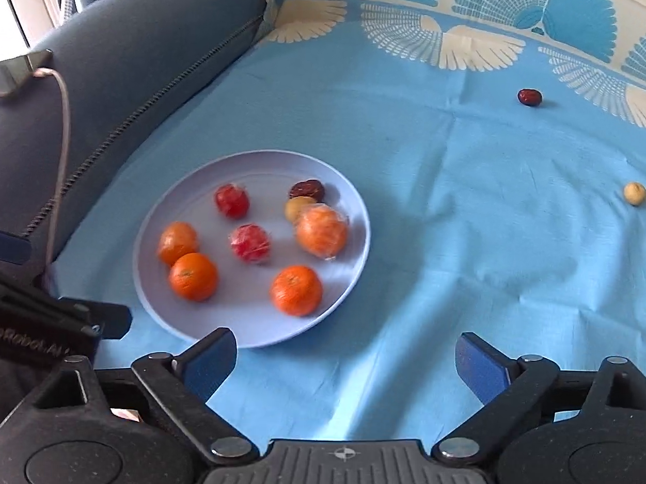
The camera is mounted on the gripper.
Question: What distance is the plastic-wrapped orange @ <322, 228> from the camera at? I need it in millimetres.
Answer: ~294 millimetres

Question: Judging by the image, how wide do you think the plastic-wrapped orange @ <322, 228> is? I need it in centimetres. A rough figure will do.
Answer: ~4 centimetres

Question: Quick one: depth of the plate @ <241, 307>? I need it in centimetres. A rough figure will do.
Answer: ~28 centimetres

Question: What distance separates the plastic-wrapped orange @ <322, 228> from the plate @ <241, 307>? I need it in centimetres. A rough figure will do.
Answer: ~9 centimetres

